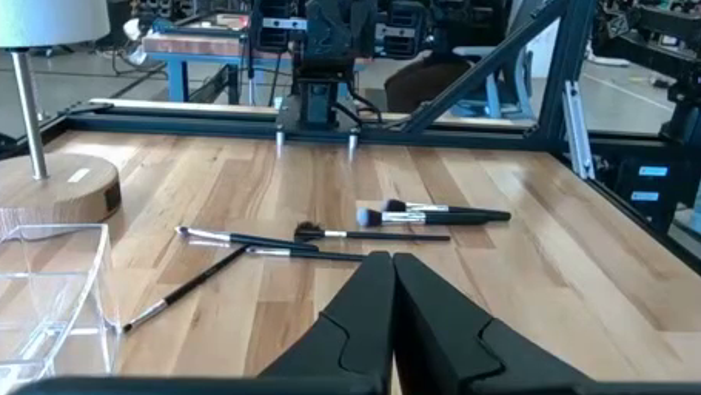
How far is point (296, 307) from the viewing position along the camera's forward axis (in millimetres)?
390

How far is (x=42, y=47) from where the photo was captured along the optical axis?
15.69 inches

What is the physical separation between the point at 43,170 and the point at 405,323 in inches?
20.28

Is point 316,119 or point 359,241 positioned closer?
point 359,241

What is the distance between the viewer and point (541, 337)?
374mm

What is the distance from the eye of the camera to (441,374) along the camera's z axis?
0.07 m

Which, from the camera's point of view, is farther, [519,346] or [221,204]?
[221,204]

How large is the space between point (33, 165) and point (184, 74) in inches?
54.74

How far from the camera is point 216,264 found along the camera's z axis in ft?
1.42

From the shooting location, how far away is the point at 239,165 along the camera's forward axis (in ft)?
2.14

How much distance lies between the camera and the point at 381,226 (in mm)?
521

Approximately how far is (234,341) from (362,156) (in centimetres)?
40.7

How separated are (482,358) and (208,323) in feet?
1.10

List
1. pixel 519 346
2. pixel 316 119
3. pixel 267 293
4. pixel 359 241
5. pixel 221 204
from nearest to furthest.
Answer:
pixel 519 346 → pixel 267 293 → pixel 359 241 → pixel 221 204 → pixel 316 119

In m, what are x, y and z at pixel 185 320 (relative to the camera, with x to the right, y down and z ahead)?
(-0.122, 0.090, 0.369)

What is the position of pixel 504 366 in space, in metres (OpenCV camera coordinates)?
(0.019, 0.021, 0.061)

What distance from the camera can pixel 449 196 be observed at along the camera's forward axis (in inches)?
23.72

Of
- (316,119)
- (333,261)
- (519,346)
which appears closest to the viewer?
(519,346)

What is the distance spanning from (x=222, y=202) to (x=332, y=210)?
0.393ft

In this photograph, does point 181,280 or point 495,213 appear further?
point 495,213

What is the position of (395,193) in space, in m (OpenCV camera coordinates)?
(0.053, -0.005, 0.597)

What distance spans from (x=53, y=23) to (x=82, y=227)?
185 millimetres

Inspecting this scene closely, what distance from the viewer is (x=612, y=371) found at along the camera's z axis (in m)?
0.34
